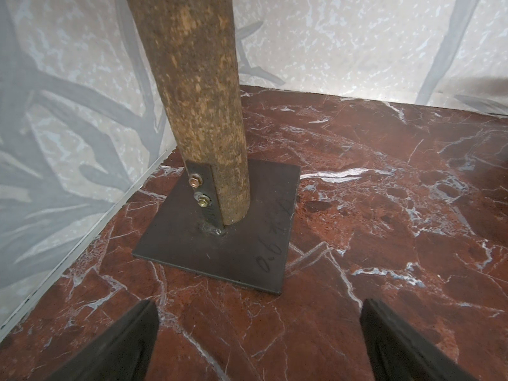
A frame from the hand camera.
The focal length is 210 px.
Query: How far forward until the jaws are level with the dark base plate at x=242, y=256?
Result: roughly 3.3 inches
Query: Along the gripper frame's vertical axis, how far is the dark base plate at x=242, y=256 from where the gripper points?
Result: down by 1.9 inches
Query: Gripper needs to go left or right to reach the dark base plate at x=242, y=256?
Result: left
